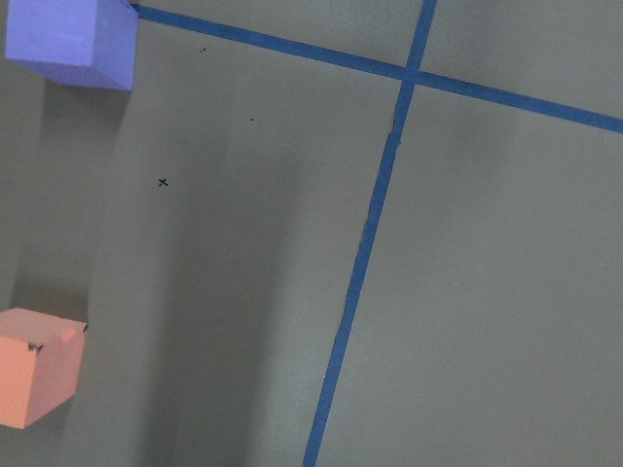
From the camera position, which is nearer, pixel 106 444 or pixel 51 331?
pixel 51 331

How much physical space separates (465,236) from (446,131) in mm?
82

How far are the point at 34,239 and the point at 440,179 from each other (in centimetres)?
32.2

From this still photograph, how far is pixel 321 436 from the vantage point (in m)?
0.357

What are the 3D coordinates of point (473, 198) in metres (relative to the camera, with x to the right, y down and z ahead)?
(0.123, -0.025, 0.344)

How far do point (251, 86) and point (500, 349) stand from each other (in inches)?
11.04

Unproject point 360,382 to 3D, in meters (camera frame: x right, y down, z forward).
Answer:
(0.038, 0.119, 0.354)

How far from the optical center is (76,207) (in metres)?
0.354

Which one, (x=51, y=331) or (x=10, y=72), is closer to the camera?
(x=51, y=331)

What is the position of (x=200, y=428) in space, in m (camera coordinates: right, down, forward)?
(-0.090, 0.157, 0.360)

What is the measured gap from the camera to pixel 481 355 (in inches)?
13.77

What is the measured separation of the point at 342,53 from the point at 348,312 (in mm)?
200

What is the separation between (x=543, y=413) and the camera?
1.149ft

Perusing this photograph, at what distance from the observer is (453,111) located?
1.121ft

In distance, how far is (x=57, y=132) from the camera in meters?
0.352

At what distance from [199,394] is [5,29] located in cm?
32.5

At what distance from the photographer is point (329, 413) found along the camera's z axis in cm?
35.6

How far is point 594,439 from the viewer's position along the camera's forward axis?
13.77 inches

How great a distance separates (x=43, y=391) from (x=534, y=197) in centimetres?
38.4

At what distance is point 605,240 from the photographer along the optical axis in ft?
1.124
